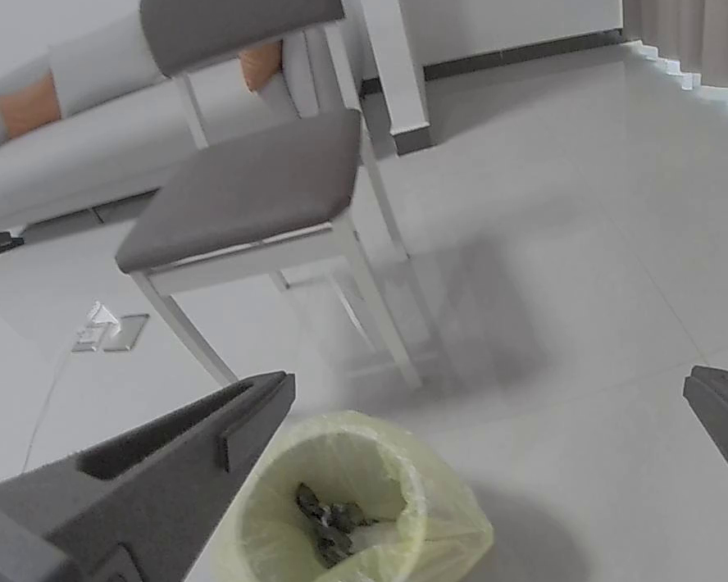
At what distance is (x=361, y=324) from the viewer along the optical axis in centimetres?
100.1

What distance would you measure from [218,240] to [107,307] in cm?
105.4

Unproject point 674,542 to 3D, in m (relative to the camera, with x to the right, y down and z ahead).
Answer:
(0.397, 0.391, 0.482)

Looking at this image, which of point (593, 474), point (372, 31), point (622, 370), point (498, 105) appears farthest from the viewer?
point (498, 105)

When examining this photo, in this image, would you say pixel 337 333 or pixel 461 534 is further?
pixel 337 333

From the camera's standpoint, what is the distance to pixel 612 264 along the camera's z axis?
0.840 m

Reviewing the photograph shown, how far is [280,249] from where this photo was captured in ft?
1.990

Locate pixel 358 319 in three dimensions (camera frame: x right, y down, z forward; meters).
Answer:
(-0.013, 0.065, 1.015)

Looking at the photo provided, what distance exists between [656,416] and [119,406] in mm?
1171

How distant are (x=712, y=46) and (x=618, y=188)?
29.67 inches

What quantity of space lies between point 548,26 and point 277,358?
188.9 cm

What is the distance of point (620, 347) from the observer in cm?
71.3

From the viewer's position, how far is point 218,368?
80.4cm

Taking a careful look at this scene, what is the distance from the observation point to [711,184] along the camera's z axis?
2.821 ft

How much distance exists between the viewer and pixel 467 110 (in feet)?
5.248

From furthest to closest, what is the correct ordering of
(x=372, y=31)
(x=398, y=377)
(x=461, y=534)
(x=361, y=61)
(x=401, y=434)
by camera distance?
(x=361, y=61), (x=372, y=31), (x=398, y=377), (x=401, y=434), (x=461, y=534)

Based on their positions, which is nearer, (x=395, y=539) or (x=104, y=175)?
(x=395, y=539)

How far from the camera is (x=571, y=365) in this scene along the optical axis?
0.736m

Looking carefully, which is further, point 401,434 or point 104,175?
point 104,175

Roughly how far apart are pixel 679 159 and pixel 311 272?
1.115 m

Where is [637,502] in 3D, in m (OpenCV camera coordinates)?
(0.374, 0.341, 0.542)

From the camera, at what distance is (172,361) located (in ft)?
3.684

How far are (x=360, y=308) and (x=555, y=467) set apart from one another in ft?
1.831
